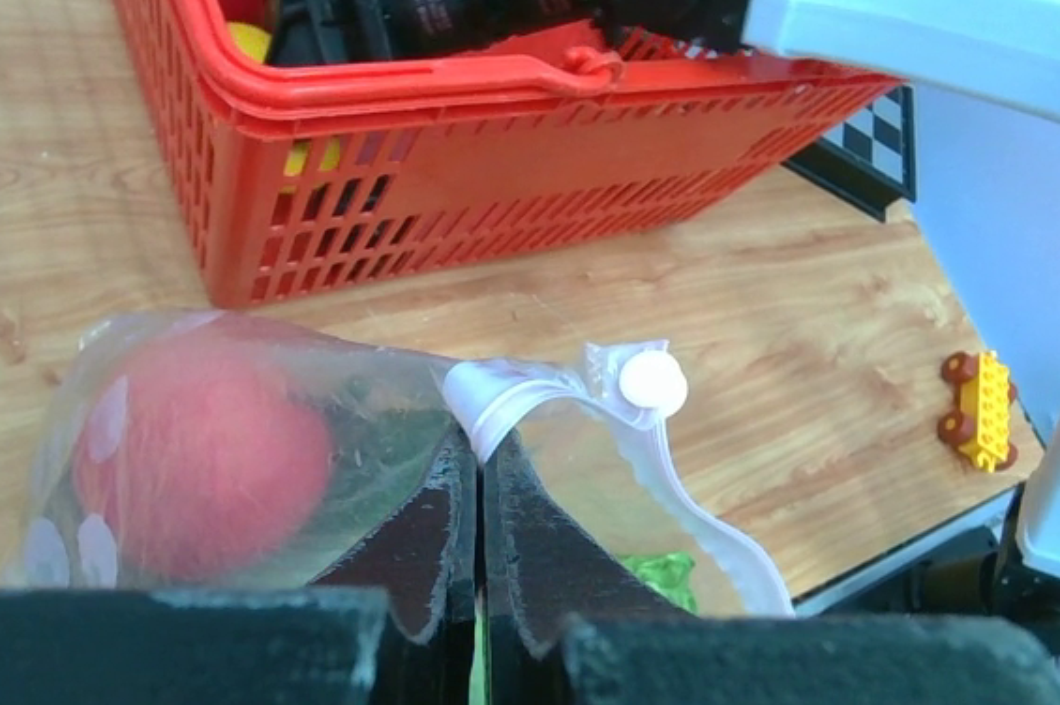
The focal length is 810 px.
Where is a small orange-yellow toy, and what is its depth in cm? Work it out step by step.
Pixel: (974, 426)
Opposite edges: (950, 411), (1010, 411)
Size in pixels = 1010 - 950 = 60 px
Physical size: about 5.1 cm
Depth = focal length * physical size / size in pixels = 810 * 5.1 / 60 = 68.8 cm
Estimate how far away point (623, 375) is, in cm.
20.1
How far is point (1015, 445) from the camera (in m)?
0.713
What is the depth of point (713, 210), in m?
0.674
